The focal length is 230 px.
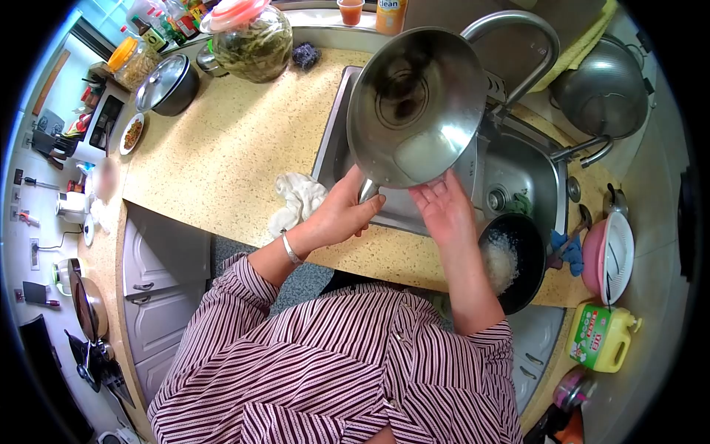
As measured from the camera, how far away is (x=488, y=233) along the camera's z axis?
465mm

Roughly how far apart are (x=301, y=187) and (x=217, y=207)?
0.231 metres

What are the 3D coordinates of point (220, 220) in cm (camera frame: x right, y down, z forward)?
(-31.2, -0.9, 49.3)

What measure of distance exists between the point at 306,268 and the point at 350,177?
1.020 m

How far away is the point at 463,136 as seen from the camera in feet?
1.103

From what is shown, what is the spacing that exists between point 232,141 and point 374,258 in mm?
458

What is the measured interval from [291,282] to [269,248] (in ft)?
3.223

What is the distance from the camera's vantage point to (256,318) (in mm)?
307

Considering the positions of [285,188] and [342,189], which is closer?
[342,189]

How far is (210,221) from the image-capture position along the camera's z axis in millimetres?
495

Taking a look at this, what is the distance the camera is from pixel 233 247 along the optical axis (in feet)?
4.246

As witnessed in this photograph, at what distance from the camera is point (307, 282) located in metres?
1.248

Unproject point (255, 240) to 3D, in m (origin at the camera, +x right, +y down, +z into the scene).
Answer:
(-0.212, 0.039, 0.487)

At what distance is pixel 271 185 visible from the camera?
0.494 m

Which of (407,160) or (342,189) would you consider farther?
(407,160)

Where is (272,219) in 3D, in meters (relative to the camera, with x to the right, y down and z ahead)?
(-0.166, -0.010, 0.475)

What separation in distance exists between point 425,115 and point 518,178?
1.818 feet

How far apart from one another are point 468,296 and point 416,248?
0.629 ft

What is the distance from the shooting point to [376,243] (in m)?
0.477

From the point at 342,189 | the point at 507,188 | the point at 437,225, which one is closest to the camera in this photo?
the point at 342,189

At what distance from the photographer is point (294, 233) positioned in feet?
1.050

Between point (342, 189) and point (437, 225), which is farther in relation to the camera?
point (437, 225)

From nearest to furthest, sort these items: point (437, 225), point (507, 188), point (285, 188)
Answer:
point (437, 225) → point (285, 188) → point (507, 188)
